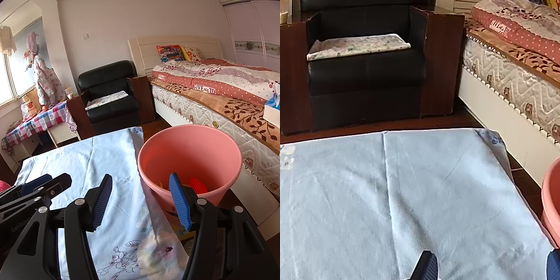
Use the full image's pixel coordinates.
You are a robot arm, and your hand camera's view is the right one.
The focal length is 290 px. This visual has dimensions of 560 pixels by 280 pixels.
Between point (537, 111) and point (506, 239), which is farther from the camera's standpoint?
point (537, 111)

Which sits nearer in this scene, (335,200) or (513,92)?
(335,200)

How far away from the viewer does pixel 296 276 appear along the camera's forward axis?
232 mm

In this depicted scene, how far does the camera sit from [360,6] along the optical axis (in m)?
1.637

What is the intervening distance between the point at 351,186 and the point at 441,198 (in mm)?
108

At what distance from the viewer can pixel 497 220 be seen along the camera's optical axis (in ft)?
0.953

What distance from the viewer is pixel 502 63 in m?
1.108

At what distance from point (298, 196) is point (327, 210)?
0.048 m

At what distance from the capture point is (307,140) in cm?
138.6

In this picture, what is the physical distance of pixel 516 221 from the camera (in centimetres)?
28.3

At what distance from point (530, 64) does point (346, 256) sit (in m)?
0.862

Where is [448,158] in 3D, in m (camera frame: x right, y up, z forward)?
(0.037, -0.023, 0.379)

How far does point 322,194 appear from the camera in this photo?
0.327m

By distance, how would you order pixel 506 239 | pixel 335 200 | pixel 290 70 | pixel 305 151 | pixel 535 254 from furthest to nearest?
pixel 290 70 > pixel 305 151 > pixel 335 200 > pixel 506 239 > pixel 535 254

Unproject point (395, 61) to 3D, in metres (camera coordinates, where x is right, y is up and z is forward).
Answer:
(-0.124, 0.367, 1.340)

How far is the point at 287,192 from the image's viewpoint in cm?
32.9

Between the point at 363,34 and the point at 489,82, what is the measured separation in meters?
0.846

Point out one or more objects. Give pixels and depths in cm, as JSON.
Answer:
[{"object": "blue floral cloth", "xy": [329, 222], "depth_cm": 29.1}]
